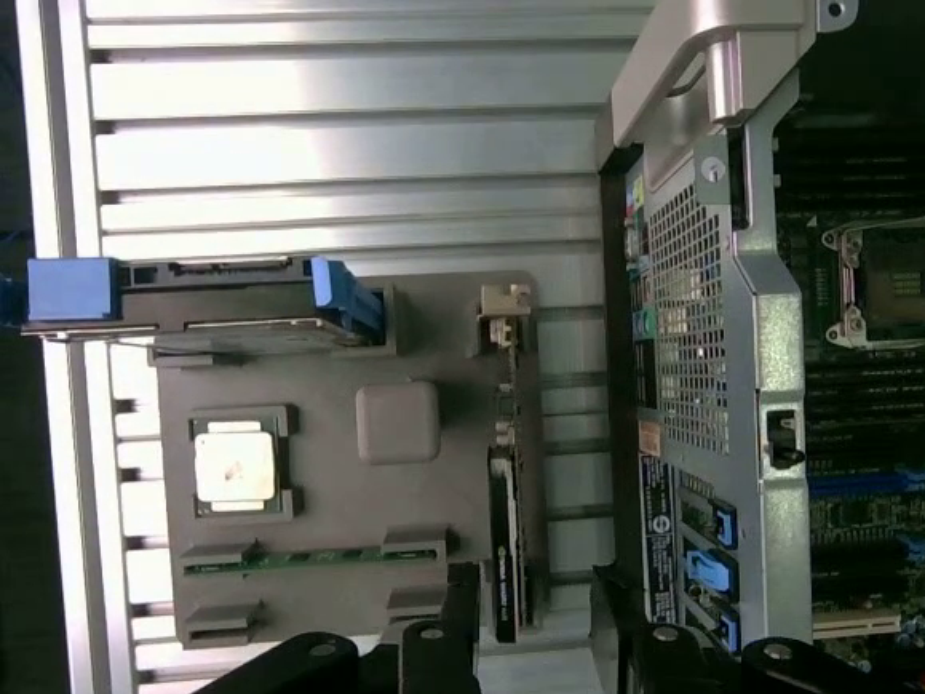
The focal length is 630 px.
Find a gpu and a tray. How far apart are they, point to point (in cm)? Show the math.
Gpu: at (505, 530), depth ~ 29.5 cm
Tray: at (400, 424), depth ~ 22.5 cm
Difference in the image plane ~ 6.5 cm
Depth difference = 29.5 - 22.5 = 7.0 cm
Distance = sqrt(difference in the image plane**2 + depth difference**2) = sqrt(6.5**2 + 7.0**2) = 9.6 cm
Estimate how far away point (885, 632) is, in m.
0.360
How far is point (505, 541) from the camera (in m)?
0.295
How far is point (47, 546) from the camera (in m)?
1.286
